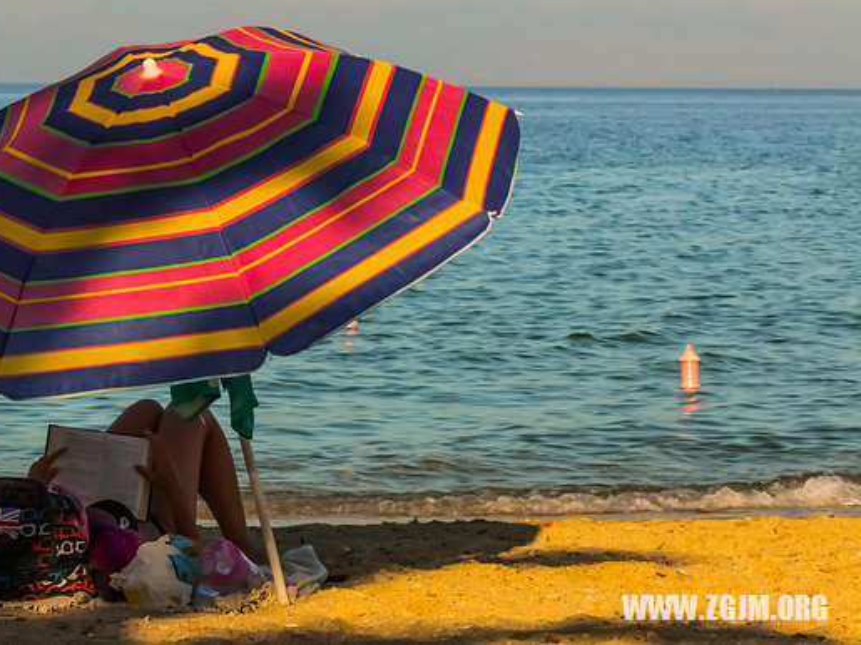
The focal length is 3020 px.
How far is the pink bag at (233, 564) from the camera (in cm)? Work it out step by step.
Endpoints: (198, 574), (261, 575)
True size ~ 23.6 cm
Size in the image = sqrt((261 - 198)**2 + (575 - 574)**2) = 63 px
Distance = focal length * true size / size in the image = 3020 * 23.6 / 63 = 1131.3 cm
